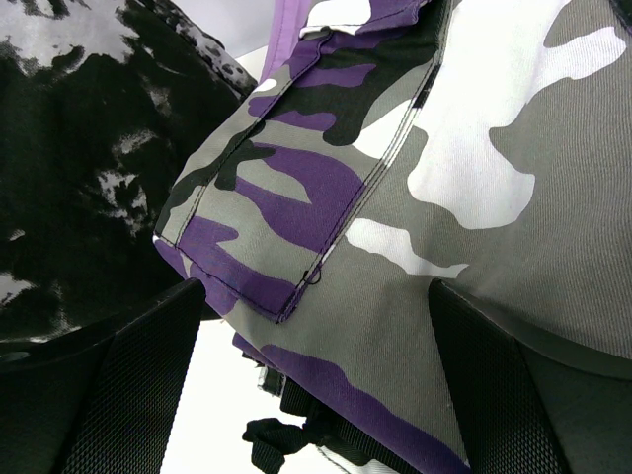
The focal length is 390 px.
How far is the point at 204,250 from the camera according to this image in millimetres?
194

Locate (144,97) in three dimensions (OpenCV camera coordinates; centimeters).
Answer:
(-10.9, -8.8, 23.7)

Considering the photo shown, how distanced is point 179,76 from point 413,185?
18.3cm

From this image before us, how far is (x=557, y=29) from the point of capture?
135 millimetres

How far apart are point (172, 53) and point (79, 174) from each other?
103mm

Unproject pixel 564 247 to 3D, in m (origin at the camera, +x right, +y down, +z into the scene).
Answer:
(0.064, 0.002, 0.101)

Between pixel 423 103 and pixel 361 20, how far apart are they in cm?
6.4

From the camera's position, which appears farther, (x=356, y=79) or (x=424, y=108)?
(x=356, y=79)

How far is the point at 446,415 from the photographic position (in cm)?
12.2

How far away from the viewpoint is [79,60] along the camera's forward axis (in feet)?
0.712

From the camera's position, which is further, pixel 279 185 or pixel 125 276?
pixel 125 276

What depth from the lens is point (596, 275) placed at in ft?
0.303

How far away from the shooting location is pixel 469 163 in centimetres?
14.9

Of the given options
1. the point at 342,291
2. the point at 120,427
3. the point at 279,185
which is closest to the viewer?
the point at 120,427

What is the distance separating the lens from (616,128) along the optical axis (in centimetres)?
10.3

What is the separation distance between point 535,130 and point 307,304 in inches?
4.15

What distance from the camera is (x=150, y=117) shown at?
0.782 ft

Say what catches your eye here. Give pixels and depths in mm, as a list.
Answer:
- purple-white-black print trousers [444,197]: 151 mm
